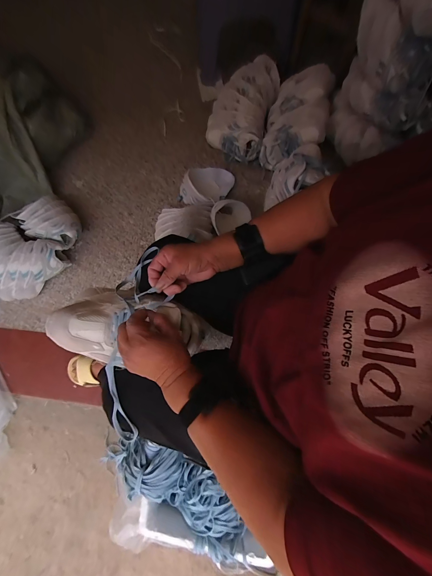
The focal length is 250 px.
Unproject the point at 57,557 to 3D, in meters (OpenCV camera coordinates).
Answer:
(-0.509, 0.861, 0.816)

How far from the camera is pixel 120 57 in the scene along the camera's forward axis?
1183 millimetres

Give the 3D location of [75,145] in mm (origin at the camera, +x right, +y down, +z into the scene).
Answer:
(-621, -636, 1045)

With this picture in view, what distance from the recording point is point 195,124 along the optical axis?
1.033 meters

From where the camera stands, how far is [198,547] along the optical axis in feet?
2.069

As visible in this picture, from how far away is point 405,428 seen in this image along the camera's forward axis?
6.35 inches

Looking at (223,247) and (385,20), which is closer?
(223,247)

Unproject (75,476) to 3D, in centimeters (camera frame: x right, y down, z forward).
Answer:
(-45.9, 60.7, 81.6)

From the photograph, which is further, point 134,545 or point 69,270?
point 69,270

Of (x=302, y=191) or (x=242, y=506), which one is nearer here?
(x=242, y=506)

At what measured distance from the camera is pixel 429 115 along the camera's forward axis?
2.325 feet

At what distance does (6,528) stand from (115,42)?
2.005 meters

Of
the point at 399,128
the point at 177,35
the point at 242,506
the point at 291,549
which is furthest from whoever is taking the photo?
the point at 177,35

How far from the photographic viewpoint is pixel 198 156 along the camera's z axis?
101.9cm

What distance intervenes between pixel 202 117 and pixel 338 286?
112.0 cm

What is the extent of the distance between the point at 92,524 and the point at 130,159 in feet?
4.363

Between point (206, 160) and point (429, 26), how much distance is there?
70.3 cm

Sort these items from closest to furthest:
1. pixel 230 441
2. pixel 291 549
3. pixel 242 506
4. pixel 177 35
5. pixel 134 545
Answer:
1. pixel 291 549
2. pixel 242 506
3. pixel 230 441
4. pixel 134 545
5. pixel 177 35

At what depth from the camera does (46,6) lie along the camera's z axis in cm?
98.9

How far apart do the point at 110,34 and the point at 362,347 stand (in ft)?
5.489

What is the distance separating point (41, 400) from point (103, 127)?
3.766 ft

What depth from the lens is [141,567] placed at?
76.5 cm

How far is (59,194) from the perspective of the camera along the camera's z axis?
38.88 inches
